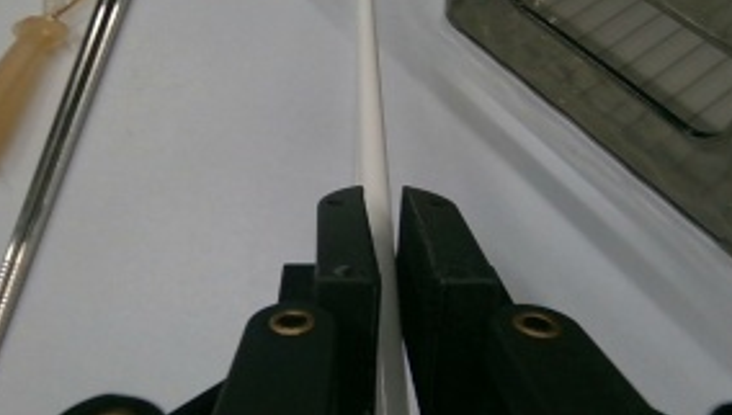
(1) what's the gap in depth from the spot at pixel (485, 413) to the spot at pixel (648, 310)
Use centimetres.
Solution: 10.2 cm
(2) Give me the direct distance from the spot at pixel (45, 106) to the spot at pixel (109, 279). Use centimetres.
Solution: 9.1 cm
(3) Tell me if the spot at pixel (588, 81) is nearer to the camera than 10 cm.
Solution: No
